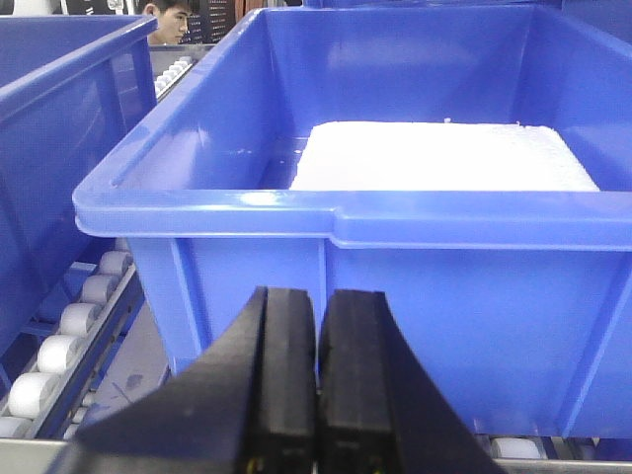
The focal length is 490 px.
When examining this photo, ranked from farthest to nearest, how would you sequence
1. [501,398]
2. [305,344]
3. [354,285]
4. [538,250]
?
[501,398] > [354,285] > [538,250] > [305,344]

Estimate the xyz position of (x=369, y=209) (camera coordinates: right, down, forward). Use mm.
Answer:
(25, -2, 193)

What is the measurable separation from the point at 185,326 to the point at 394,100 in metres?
0.47

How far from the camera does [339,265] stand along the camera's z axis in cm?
22.4

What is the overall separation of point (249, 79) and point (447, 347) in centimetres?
35.5

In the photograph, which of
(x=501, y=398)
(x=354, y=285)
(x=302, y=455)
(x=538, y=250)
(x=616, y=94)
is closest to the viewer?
(x=302, y=455)

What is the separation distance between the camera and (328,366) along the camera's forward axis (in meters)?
0.09

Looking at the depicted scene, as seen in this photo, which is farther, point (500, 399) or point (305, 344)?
point (500, 399)

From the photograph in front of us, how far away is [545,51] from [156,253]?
49.9 centimetres

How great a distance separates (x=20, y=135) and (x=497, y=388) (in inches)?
14.20

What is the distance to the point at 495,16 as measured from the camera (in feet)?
1.94

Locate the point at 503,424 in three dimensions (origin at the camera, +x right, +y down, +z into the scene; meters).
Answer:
(0.116, 0.123, 0.290)

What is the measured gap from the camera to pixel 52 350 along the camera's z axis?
0.36 metres

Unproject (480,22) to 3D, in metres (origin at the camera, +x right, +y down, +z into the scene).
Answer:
(0.212, -0.234, 0.596)

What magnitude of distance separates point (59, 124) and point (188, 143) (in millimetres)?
174

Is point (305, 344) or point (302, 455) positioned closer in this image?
point (302, 455)

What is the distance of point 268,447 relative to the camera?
0.07m

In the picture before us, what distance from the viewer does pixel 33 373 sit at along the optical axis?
1.134 ft

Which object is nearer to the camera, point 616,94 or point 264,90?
point 616,94

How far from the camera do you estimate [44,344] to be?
0.36m

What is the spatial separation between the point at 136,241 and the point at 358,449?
178 mm

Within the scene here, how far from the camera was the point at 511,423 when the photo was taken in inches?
11.36

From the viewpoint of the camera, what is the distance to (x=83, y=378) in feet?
1.17
